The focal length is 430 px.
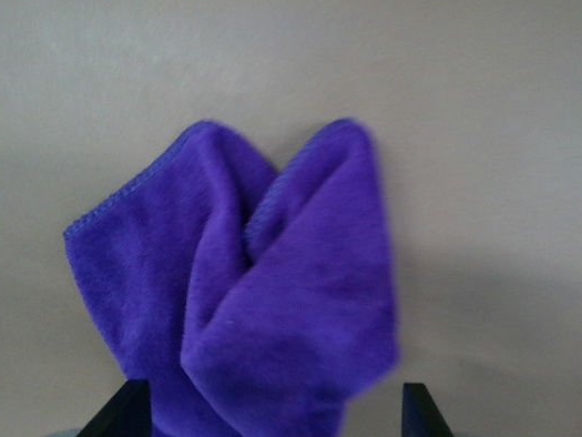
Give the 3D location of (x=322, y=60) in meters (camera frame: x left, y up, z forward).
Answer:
(-0.015, 0.074, 0.204)

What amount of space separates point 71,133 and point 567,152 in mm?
241

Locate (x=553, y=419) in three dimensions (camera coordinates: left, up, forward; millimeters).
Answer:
(-139, -106, 215)

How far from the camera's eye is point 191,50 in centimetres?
20.7

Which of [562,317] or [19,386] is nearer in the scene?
[562,317]

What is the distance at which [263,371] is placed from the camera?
174 millimetres

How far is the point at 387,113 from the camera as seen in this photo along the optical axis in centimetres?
20.4

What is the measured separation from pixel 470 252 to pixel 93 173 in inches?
7.53

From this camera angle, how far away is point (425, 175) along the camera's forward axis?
206mm

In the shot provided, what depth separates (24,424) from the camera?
23.5 centimetres

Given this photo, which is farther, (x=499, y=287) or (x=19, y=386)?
(x=19, y=386)

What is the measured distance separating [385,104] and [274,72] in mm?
55

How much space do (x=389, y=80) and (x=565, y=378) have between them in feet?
0.581

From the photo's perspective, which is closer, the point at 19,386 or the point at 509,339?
the point at 509,339

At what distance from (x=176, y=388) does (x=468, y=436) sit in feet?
0.495

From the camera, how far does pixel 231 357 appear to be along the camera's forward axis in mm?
173

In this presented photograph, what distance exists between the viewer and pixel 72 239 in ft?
0.691

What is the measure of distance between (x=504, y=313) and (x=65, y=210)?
0.749 feet

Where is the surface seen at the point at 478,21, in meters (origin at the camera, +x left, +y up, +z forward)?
(-0.087, 0.091, 0.197)

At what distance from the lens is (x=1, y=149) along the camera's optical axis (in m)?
0.218

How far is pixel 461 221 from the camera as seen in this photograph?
8.16 inches
